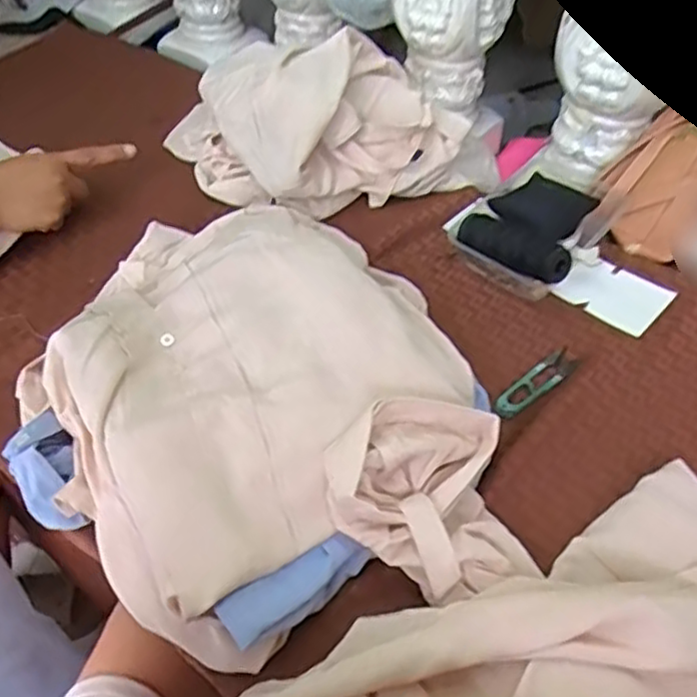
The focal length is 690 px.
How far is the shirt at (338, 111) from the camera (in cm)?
75.5
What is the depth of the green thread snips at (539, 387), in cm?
59.7
